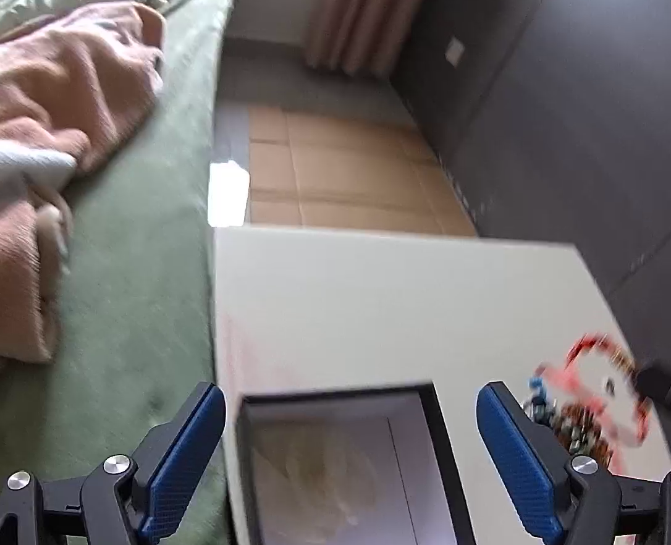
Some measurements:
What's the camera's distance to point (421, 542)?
Around 7.1 in.
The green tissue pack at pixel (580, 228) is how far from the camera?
Can't see any green tissue pack.
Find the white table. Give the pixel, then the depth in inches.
(382, 303), 11.7 in
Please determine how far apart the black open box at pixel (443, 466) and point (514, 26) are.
Around 48.7 in.
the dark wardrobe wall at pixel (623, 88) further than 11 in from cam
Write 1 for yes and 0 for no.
1
